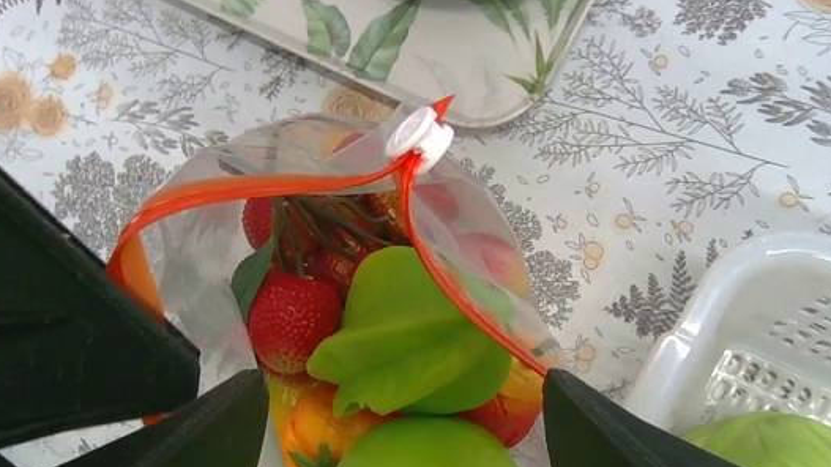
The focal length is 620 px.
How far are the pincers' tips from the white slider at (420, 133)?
61 millimeters.
